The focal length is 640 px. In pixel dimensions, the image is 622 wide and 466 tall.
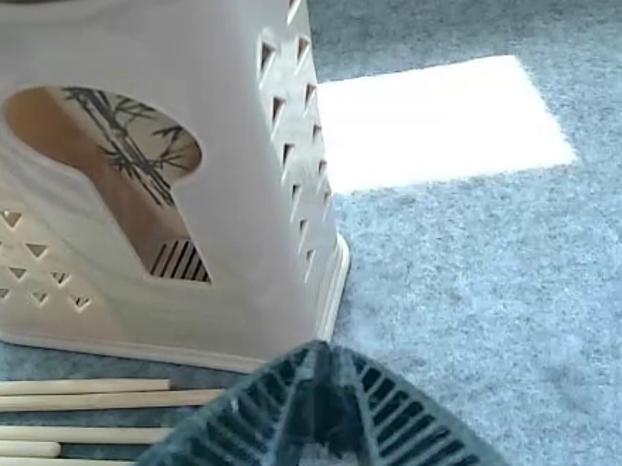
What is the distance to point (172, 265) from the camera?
0.20 metres

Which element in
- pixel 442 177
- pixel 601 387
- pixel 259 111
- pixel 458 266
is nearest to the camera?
pixel 259 111

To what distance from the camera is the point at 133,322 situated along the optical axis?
0.24 metres

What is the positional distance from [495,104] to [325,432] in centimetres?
25.6

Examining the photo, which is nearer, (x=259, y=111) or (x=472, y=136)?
(x=259, y=111)

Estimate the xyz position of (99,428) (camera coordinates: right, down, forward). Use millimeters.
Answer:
(-74, 69, 235)

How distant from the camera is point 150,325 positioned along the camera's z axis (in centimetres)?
23.7

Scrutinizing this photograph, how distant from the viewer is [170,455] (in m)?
0.09

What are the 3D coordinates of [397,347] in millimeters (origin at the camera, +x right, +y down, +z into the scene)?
(33, 44, 244)

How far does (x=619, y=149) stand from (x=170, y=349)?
22.3 cm

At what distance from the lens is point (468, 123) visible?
0.32 metres

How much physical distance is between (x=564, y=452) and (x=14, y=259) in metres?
0.19

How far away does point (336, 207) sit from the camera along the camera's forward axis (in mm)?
295

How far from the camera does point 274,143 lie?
16.6cm

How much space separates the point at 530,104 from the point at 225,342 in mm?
200

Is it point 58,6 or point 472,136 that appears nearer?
point 58,6

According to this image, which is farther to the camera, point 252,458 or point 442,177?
point 442,177

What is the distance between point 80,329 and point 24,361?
0.03 metres

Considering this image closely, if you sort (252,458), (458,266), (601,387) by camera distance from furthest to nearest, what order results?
(458,266) > (601,387) > (252,458)

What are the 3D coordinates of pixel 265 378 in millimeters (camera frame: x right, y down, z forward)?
(-8, 25, 109)

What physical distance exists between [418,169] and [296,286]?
11.8 centimetres

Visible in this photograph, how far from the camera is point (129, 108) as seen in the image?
0.15 m

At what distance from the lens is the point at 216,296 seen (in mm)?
210
